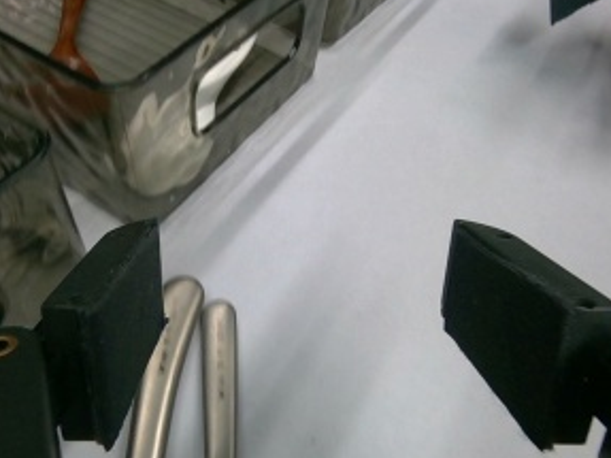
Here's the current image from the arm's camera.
> How far is the spot at (179, 320) from me, looking through this camera?
6.6 inches
> What distance separates the spot at (154, 199) from the camera?
7.2 inches
> Looking at this photo, is the spot at (492, 30) or the spot at (382, 326) farther from where the picture was taken?
the spot at (492, 30)
